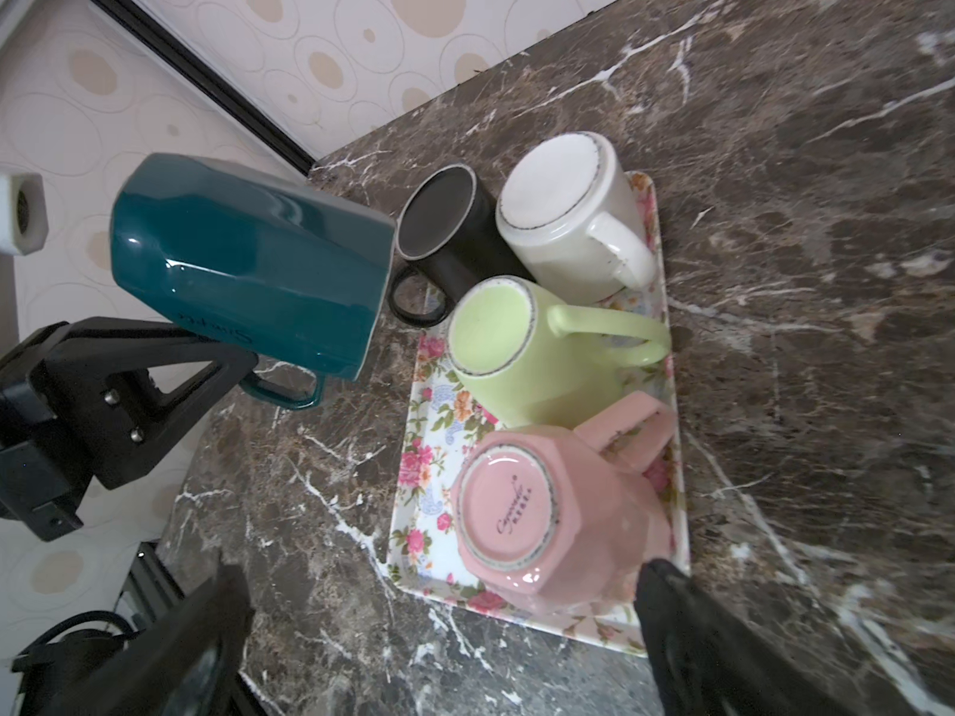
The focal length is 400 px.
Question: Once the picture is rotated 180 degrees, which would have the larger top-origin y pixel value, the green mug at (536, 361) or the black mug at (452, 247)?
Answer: the black mug

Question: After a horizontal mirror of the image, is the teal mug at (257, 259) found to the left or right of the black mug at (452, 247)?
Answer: right

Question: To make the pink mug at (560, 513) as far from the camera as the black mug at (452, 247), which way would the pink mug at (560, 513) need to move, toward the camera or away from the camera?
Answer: away from the camera

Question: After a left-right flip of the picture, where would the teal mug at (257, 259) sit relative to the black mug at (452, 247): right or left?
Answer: right

